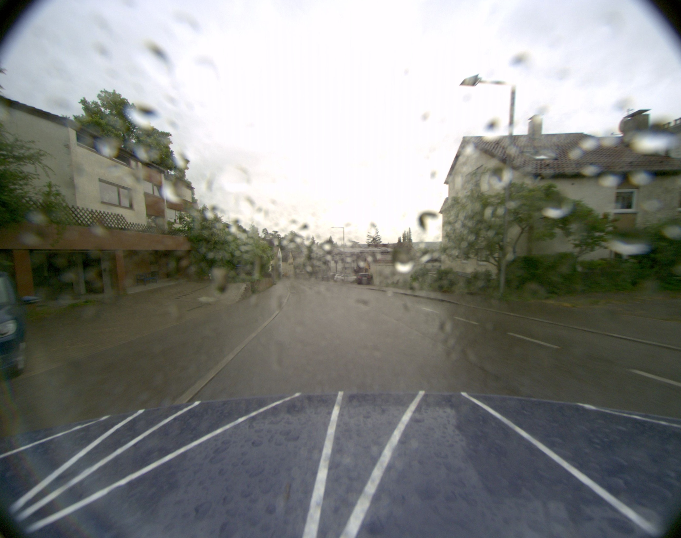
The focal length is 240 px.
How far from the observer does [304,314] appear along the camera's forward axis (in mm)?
10134

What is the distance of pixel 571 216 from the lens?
8.93 metres

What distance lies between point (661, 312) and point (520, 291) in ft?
10.8

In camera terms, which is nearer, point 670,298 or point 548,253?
point 670,298

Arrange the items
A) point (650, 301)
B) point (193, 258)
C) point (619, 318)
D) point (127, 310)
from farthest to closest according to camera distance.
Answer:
point (193, 258)
point (127, 310)
point (650, 301)
point (619, 318)

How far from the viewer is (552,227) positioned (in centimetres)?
950

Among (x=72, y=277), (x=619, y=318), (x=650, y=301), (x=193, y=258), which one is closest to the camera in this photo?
(x=619, y=318)

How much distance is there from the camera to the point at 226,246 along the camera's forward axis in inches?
818

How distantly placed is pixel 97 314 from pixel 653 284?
20905mm

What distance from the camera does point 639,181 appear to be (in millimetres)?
11378

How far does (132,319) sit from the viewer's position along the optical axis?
879 centimetres

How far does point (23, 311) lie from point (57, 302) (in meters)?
9.09

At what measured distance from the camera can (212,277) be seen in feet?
61.7

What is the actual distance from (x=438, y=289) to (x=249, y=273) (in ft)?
46.2

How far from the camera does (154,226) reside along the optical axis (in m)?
17.3

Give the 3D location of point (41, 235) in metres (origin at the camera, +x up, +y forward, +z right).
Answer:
(1.25, 8.23, -10.36)

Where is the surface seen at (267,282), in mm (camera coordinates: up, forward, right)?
(-1173, 26226, -8188)

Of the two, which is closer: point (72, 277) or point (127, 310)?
point (127, 310)

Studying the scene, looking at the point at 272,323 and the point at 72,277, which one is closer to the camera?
the point at 272,323

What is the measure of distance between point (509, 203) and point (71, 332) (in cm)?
1506

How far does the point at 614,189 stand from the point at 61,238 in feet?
75.7

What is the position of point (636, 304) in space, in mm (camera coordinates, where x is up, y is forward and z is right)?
(-1001, 7413, 9134)

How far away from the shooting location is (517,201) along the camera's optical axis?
10.6 metres
